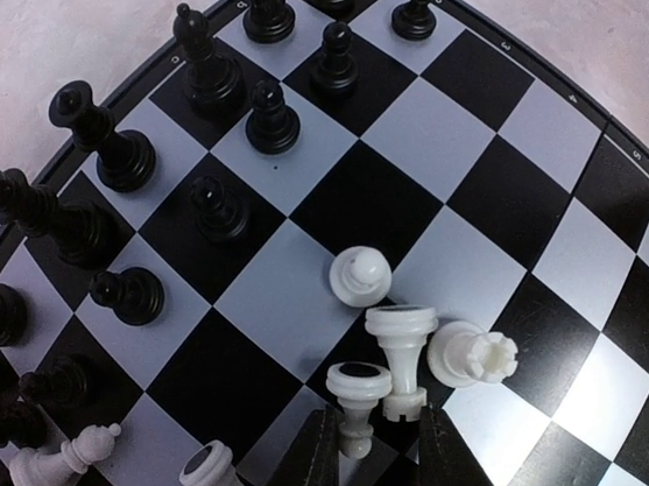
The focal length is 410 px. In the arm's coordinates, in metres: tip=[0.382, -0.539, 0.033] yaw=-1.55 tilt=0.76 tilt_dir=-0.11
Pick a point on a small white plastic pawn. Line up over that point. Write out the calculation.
Small white plastic pawn: at (360, 385)
Spot straight below the gripper: (378, 426)
Offset right in the image ≈ -0.006 m
Offset up in the image ≈ 0.012 m
Image right, in the arm's axes = (cos(yaw), sin(yaw)) = (cos(-1.55), sin(-1.55)) = (0.021, -1.000)
Image up, in the arm's axes = (-sin(yaw), cos(yaw)) = (1.000, 0.021)
Move = offset right · image right + offset up · image up = -0.006 · (0.021, -1.000) + 0.012 · (1.000, 0.021) = (0.012, 0.006) m
Goal = tip + move = (0.382, -0.539) + (0.012, 0.006) = (0.394, -0.533) m
Distance to move = √(0.012² + 0.006²) = 0.013 m
Lined up already (within 0.02 m)? 0.013 < 0.02, so yes
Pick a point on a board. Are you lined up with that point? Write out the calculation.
Board: at (517, 212)
Spot straight below the gripper: (378, 426)
Offset right in the image ≈ 0.044 m
Offset up in the image ≈ 0.058 m
Image right, in the arm's axes = (cos(yaw), sin(yaw)) = (cos(-1.55), sin(-1.55)) = (0.021, -1.000)
Image up, in the arm's axes = (-sin(yaw), cos(yaw)) = (1.000, 0.021)
Move = offset right · image right + offset up · image up = 0.044 · (0.021, -1.000) + 0.058 · (1.000, 0.021) = (0.059, -0.043) m
Goal = tip + move = (0.382, -0.539) + (0.059, -0.043) = (0.441, -0.582) m
Distance to move = √(0.059² + (-0.043)²) = 0.073 m
Lined up (within 0.02 m)? 0.073 ≥ 0.02, so no
